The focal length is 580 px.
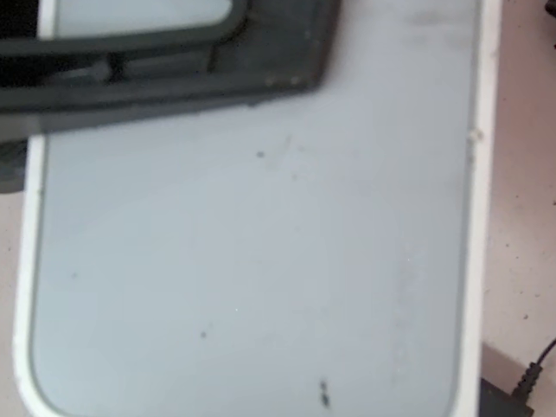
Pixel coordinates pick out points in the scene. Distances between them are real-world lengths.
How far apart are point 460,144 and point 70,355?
0.064 meters

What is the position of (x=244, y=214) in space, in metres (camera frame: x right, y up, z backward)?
(-0.005, -0.001, -0.087)

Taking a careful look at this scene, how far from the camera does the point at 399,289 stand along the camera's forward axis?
0.083 meters

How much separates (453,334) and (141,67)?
0.187 feet

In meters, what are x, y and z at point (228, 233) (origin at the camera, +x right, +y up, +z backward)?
(-0.007, -0.004, -0.087)

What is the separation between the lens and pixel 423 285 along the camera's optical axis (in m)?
0.082

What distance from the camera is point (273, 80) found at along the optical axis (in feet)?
0.273

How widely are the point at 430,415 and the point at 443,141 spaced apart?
37 mm

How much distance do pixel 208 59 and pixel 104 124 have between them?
0.74 inches

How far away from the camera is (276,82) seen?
83 mm

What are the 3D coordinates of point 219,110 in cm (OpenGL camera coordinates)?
(-0.9, 1.3, -8.8)

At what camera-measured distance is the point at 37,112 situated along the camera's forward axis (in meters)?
0.082

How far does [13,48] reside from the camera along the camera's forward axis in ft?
0.265

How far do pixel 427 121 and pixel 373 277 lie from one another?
0.023 metres

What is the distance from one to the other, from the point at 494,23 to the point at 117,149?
0.191 feet

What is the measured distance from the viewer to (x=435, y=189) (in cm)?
8.4

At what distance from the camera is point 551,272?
23.7cm

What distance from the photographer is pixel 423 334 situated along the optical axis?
0.266 feet
